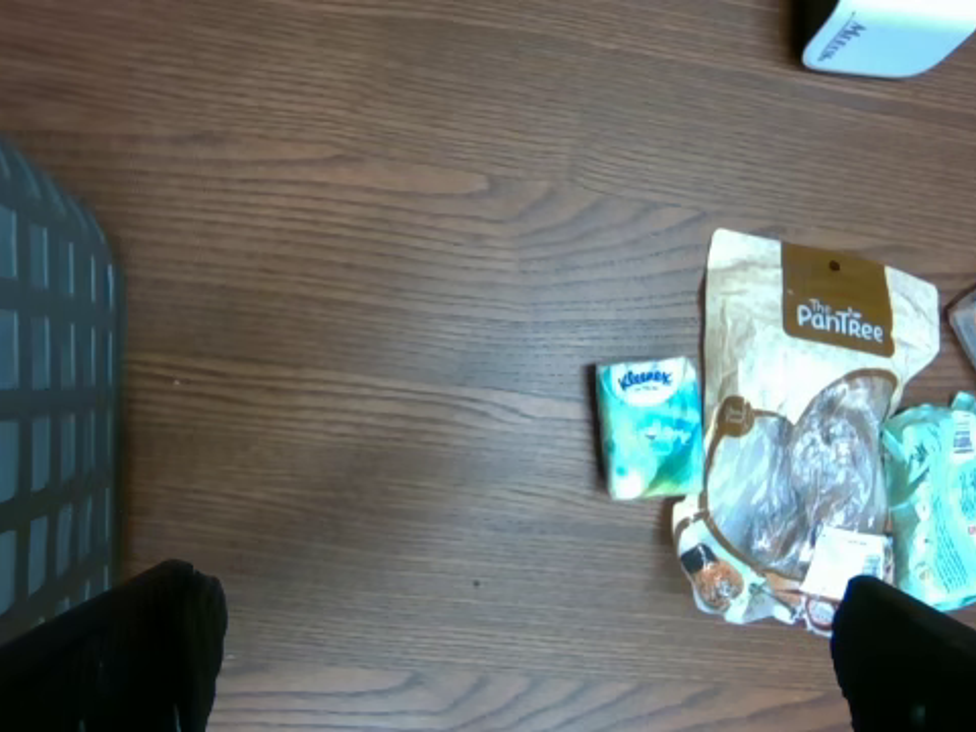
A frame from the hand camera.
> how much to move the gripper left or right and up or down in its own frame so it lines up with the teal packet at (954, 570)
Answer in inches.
10.1 to the right, 8.1 down
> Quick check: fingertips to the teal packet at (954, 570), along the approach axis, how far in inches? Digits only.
8.8
